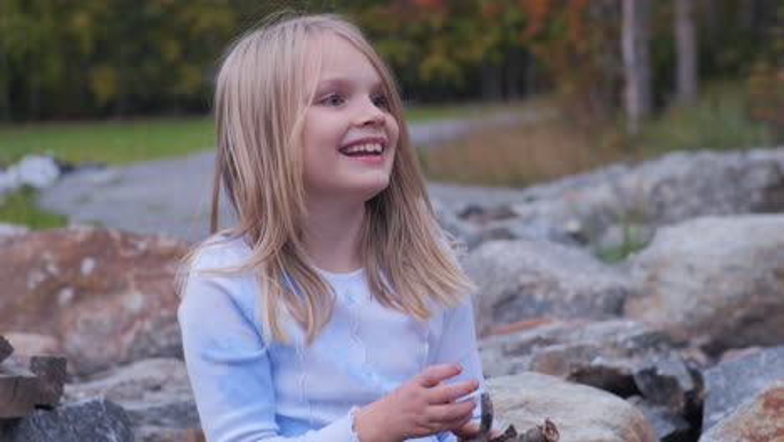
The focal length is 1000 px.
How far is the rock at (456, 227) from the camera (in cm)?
501.8
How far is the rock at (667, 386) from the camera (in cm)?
297.1
